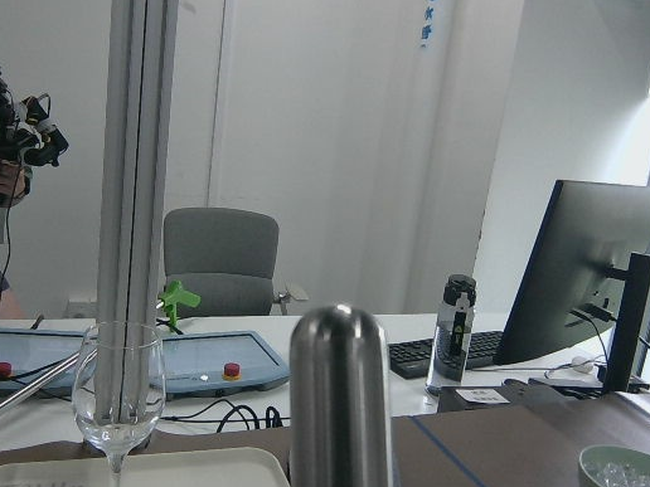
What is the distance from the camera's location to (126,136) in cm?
59.4

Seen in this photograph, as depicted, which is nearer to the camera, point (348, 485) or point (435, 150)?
point (348, 485)

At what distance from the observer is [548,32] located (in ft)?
8.23

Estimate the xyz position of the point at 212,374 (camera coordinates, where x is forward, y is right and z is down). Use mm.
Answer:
(1085, -211, 245)

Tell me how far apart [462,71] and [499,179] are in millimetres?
551

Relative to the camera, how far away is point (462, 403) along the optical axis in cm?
101.2

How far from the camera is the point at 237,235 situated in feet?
7.98

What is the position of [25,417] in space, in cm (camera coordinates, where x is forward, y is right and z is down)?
(88.9, -46.5, 27.0)

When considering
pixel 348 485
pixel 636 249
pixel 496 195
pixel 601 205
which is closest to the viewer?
pixel 348 485

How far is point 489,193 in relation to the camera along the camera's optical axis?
254.0 centimetres

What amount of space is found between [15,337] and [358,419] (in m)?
1.19

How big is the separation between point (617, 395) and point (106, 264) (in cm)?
88.1

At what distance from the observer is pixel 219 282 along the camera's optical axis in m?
2.39

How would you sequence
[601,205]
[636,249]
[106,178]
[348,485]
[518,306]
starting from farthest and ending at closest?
[636,249] > [601,205] > [518,306] > [106,178] > [348,485]

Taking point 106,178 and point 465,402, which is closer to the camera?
point 106,178

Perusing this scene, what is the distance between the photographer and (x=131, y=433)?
0.48m

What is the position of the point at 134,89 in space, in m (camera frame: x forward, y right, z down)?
(0.590, -0.193, -0.156)

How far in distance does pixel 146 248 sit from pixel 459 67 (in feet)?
7.88

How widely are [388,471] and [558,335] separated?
3.568ft

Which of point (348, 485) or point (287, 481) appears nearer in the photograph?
point (348, 485)

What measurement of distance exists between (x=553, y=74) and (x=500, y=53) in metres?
0.26

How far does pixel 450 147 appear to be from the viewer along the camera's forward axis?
2763 mm

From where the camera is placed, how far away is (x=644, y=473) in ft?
2.26
